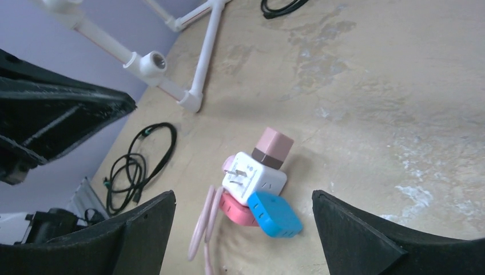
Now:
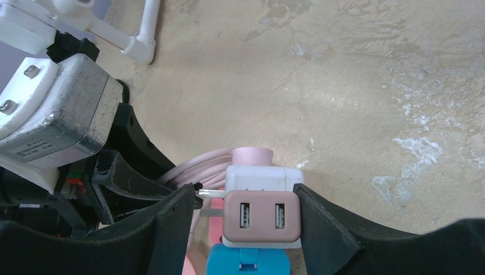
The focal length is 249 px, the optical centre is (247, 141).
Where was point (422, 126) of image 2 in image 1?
[417, 178]
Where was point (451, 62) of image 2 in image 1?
[438, 132]
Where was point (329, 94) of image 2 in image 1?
[346, 148]
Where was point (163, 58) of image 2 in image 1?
[208, 109]
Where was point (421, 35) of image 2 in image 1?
[415, 110]
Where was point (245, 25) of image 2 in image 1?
[280, 89]
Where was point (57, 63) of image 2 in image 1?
moved
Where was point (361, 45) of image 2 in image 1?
[371, 113]
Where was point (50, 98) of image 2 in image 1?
moved
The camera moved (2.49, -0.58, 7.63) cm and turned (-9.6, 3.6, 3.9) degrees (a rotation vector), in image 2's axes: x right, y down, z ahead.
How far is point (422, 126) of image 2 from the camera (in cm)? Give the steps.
In image 1: (417, 178)
Lens distortion: small
Without the rotation = (417, 178) rotated by (9.6, -3.6, -3.9) degrees = (395, 125)
Parallax in x = 395 − 422 = -27 px
Pixels from centre = 395 − 247 = 148 px
Depth = (focal length × move right − pixels from centre × move ahead) ÷ parallax = (249 × 2.49 − 148 × 7.63) ÷ (-27) = (620.01 − 1129.24) ÷ (-27) = -509.23 ÷ (-27) = 18.9 cm
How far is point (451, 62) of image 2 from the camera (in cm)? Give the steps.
In image 1: (438, 132)
Lens distortion: small
Without the rotation = (438, 132) rotated by (9.6, -3.6, -3.9) degrees = (416, 79)
Parallax in x = 416 − 451 = -35 px
Pixels from centre = 416 − 247 = 169 px
Depth = (focal length × move right − pixels from centre × move ahead) ÷ parallax = (249 × 2.49 − 169 × 7.63) ÷ (-35) = (620.01 − 1289.47) ÷ (-35) = -669.46 ÷ (-35) = 19.1 cm
